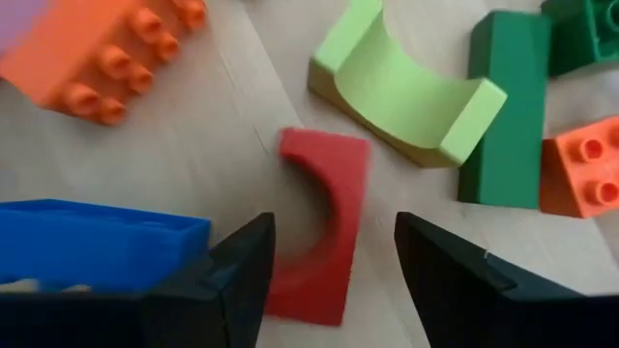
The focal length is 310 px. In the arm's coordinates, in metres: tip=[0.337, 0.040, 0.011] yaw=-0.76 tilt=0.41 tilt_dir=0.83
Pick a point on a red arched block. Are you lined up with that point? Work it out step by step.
Red arched block: at (308, 291)
Spot straight below the gripper: (341, 228)
Gap right in the image ≈ -0.011 m
Gap up in the image ≈ -0.019 m
Image right, in the arm's axes = (cos(yaw), sin(yaw)) = (cos(-0.76), sin(-0.76)) = (0.725, -0.689)
Image up, in the arm's axes = (-sin(yaw), cos(yaw)) = (0.689, 0.725)
Move = gap right · image right + gap up · image up = -0.011 · (0.725, -0.689) + (-0.019) · (0.689, 0.725) = (-0.021, -0.006) m
New position = tip + move = (0.337, 0.040) + (-0.021, -0.006) = (0.316, 0.034) m
Length of the move = √((-0.021)² + (-0.006)²) = 0.022 m
Lined up (within 0.02 m)? 0.022 ≥ 0.02, so no
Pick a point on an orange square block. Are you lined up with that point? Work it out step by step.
Orange square block: at (578, 185)
Spot straight below the gripper: (341, 228)
Gap right in the image ≈ 0.087 m
Gap up in the image ≈ 0.015 m
Image right, in the arm's axes = (cos(yaw), sin(yaw)) = (cos(-0.76), sin(-0.76)) = (0.725, -0.689)
Image up, in the arm's axes = (-sin(yaw), cos(yaw)) = (0.689, 0.725)
Move = gap right · image right + gap up · image up = 0.087 · (0.725, -0.689) + 0.015 · (0.689, 0.725) = (0.073, -0.049) m
New position = tip + move = (0.337, 0.040) + (0.073, -0.049) = (0.410, -0.009) m
Length of the move = √(0.073² + (-0.049)²) = 0.088 m
Lined up (within 0.02 m)? 0.088 ≥ 0.02, so no
